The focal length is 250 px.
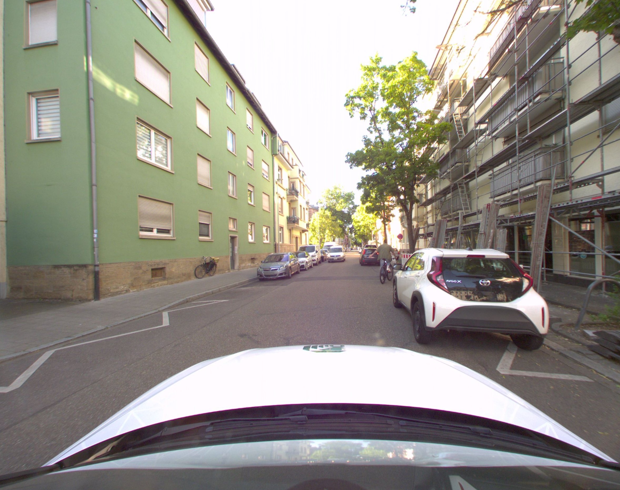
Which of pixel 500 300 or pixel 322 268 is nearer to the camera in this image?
pixel 500 300

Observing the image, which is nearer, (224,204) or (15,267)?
(15,267)

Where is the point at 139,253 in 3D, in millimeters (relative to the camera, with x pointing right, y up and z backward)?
(-6458, -329, -9963)

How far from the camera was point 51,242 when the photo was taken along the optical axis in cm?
842

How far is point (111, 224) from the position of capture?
29.1ft

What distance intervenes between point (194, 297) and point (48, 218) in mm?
5020

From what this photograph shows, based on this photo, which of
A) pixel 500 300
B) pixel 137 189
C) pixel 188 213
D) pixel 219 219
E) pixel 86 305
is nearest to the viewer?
pixel 500 300

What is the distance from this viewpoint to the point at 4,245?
858 centimetres

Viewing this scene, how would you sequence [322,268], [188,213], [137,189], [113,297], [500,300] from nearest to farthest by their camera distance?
1. [500,300]
2. [113,297]
3. [137,189]
4. [188,213]
5. [322,268]

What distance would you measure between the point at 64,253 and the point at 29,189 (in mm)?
2377

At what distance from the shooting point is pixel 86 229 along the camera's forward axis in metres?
8.20

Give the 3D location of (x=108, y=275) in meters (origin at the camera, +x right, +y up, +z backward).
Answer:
(-6.64, -1.01, -8.68)

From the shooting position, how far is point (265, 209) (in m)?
23.6

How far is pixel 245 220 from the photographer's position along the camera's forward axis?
19370 millimetres

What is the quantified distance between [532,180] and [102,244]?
14.5 meters

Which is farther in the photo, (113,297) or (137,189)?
(137,189)

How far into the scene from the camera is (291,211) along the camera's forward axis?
33.0 meters

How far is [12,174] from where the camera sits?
341 inches

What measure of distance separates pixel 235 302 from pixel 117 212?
213 inches

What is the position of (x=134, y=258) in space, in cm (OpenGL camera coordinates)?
(-649, -51, -972)

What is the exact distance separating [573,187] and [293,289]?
8.91 m

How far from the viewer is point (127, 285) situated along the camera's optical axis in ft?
30.7

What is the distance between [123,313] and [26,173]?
6.00m
